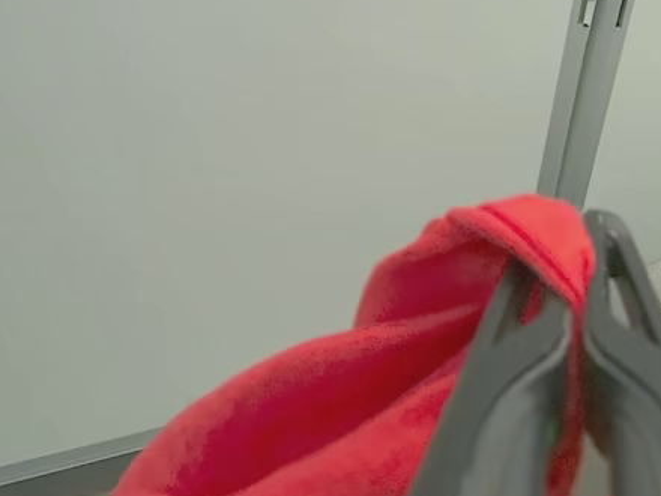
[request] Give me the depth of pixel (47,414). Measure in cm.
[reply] 69.2 cm or so.
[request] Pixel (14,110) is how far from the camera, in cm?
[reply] Depth: 56.1 cm.
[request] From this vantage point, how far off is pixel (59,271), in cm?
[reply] The camera is 63.2 cm from pixel (59,271).
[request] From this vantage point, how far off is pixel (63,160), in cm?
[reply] Its depth is about 58.9 cm.
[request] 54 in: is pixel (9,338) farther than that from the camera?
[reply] No.
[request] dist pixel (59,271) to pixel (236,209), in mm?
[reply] Best guess: 134 mm.
